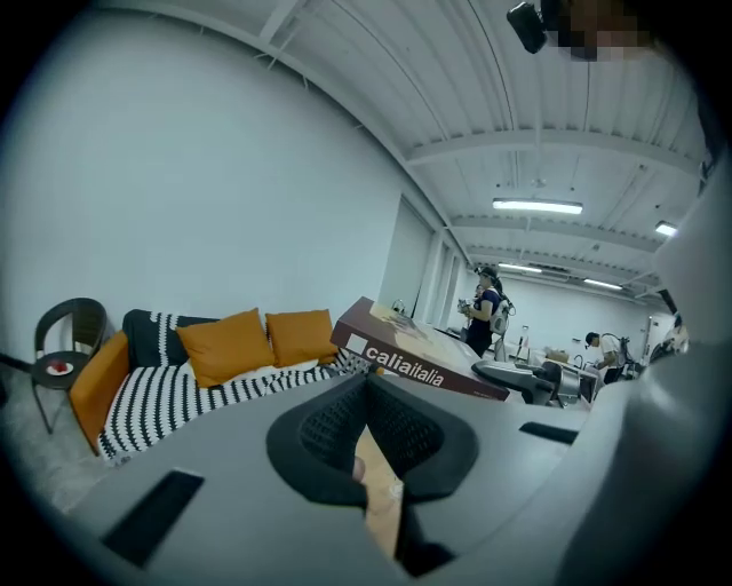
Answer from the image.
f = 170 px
In three-dimensional space, how far apart are pixel (279, 378) and pixel (424, 191)? -> 312 centimeters
In three-dimensional space, how far apart are pixel (405, 300) and pixel (276, 322)? -> 255 centimeters
In three-dimensional space, how far apart are pixel (293, 285) and pixel (269, 212)? -> 62 centimeters
How far away from the viewer does pixel (279, 378) sit? -> 100 centimeters
